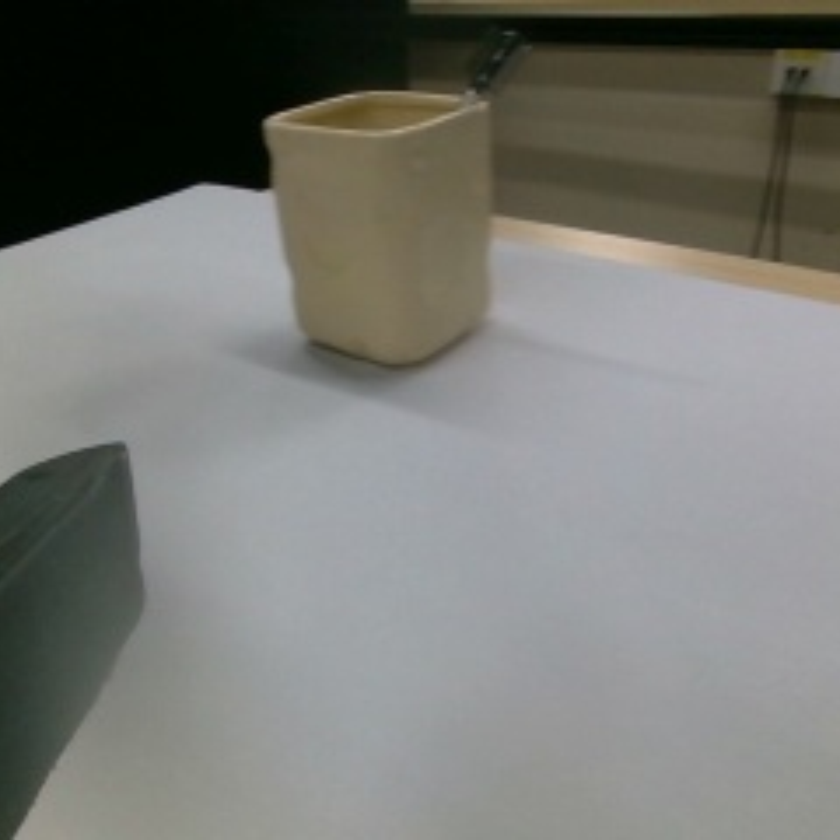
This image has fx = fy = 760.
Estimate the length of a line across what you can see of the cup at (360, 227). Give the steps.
True size ≈ 9.4 cm
Opposite edges: (281, 227), (488, 227)
Apparent size = 488 − 281 = 207 px
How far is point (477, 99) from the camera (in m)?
0.338
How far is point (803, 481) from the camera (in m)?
0.270
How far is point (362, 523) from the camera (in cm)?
26.4
